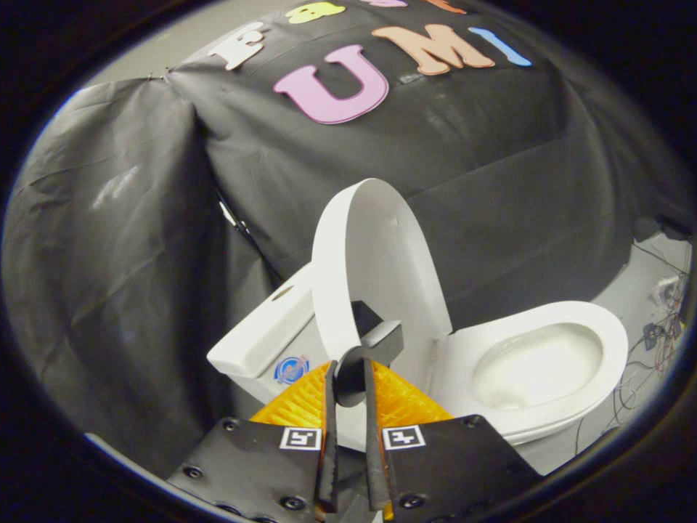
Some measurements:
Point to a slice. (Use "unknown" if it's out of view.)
unknown
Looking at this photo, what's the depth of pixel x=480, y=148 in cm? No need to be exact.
52
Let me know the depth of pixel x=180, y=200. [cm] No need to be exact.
45
